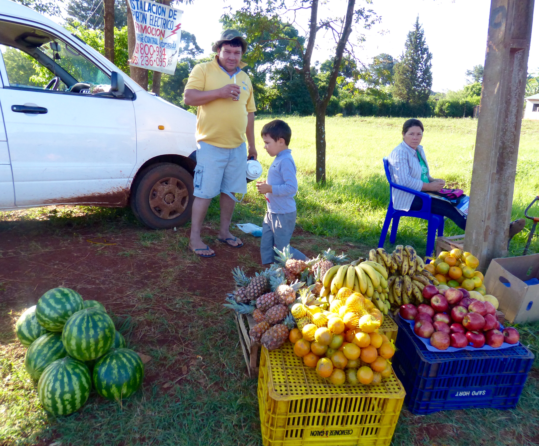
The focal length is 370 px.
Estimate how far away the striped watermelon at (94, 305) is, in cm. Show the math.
Edge pixels: (83, 303), (104, 307)
Real size ≈ 15.7 cm
Size in pixels = sqrt((104 - 83)^2 + (307 - 303)^2) = 21 px
Depth = focal length * real size / size in pixels = 370 * 15.7 / 21 = 276.6 cm
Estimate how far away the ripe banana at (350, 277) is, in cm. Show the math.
Edge pixels: (351, 265), (349, 288)
Real size ≈ 14.5 cm
Size in pixels = sqrt((351 - 349)^2 + (288 - 265)^2) = 23 px
Depth = focal length * real size / size in pixels = 370 * 14.5 / 23 = 233.3 cm
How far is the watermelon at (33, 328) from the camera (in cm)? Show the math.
Edge pixels: (35, 305), (26, 346)
Real size ≈ 28.2 cm
Size in pixels = sqrt((35 - 26)^2 + (346 - 305)^2) = 42 px
Depth = focal length * real size / size in pixels = 370 * 28.2 / 42 = 248.4 cm
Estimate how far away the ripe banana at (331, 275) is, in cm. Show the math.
Edge pixels: (337, 265), (324, 287)
Real size ≈ 17.4 cm
Size in pixels = sqrt((337 - 324)^2 + (287 - 265)^2) = 26 px
Depth = focal length * real size / size in pixels = 370 * 17.4 / 26 = 247.6 cm
